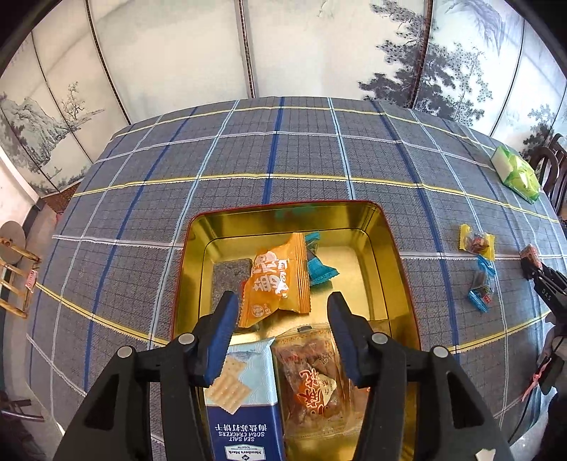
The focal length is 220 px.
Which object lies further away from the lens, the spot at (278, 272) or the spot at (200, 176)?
spot at (200, 176)
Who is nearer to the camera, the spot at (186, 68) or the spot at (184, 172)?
spot at (184, 172)
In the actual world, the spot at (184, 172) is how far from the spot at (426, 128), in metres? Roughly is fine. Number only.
0.49
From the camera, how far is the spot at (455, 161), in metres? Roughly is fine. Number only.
0.29
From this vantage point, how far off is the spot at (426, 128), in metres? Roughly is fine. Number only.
0.35
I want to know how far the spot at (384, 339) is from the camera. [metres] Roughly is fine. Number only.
0.07
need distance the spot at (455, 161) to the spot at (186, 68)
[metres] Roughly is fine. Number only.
0.73
